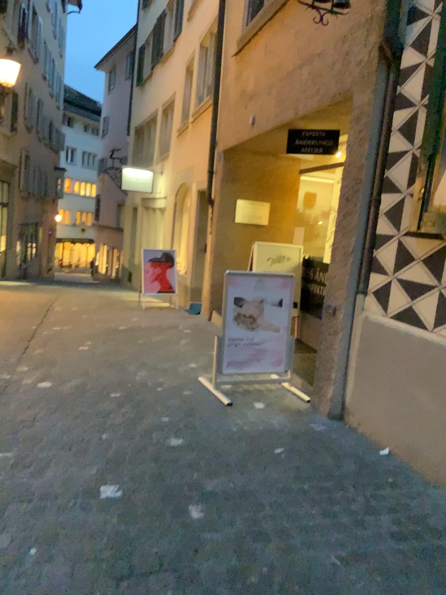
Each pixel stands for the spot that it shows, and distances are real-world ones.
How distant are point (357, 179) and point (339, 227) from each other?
384 millimetres

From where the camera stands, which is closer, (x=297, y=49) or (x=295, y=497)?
(x=295, y=497)

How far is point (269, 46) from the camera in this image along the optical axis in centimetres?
496

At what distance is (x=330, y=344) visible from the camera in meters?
3.72

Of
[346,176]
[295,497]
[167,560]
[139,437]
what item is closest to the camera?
[167,560]

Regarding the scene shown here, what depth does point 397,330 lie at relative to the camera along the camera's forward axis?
313cm

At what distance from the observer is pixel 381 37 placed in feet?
11.0

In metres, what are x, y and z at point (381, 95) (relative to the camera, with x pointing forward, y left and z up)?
(3.33, -1.07, 1.32)

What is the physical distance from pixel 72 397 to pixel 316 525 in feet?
7.03

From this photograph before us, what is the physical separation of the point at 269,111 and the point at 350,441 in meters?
3.33

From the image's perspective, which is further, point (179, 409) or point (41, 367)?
point (41, 367)

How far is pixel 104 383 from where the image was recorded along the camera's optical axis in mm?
4074

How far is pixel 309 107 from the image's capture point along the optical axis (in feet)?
14.2

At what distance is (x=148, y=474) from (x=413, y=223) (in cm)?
215

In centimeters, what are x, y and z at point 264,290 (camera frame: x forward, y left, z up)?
(416, -36, 0)

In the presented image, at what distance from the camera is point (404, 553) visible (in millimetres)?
2086

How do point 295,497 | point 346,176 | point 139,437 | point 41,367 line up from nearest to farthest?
point 295,497
point 139,437
point 346,176
point 41,367

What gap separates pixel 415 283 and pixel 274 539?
1.73 m

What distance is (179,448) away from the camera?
2.96 meters

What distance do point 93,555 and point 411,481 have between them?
1759 mm

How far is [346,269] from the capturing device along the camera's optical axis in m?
3.63

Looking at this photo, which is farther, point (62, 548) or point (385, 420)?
point (385, 420)

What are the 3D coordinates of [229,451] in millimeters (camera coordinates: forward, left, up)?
(2988, -48, -971)
